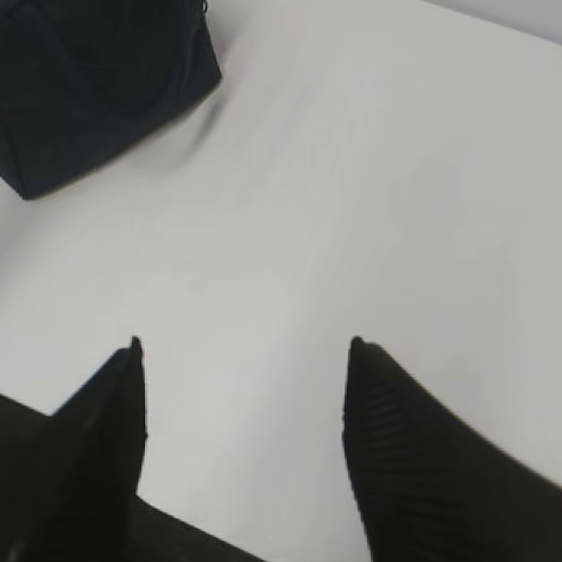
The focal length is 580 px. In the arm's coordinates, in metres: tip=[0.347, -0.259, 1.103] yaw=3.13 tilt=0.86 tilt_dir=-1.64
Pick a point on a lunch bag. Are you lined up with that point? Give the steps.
Lunch bag: at (60, 83)
Going straight down, the gripper lands at: (211, 492)
Error right in the picture ≈ -0.113 m
Error up in the picture ≈ 0.272 m
Picture right, in the arm's axes = (cos(yaw), sin(yaw)) = (cos(3.13), sin(3.13)) = (-1.000, 0.012)
Picture up, in the arm's axes = (-sin(yaw), cos(yaw)) = (-0.012, -1.000)
Move = error right × picture right + error up × picture up = -0.113 × (-1.000, 0.012) + 0.272 × (-0.012, -1.000) = (0.110, -0.273) m
New position = tip + move = (0.347, -0.259) + (0.110, -0.273) = (0.457, -0.532) m
Length of the move = √(0.110² + (-0.273)²) = 0.294 m
Lined up (within 0.02 m)? 0.294 ≥ 0.02, so no
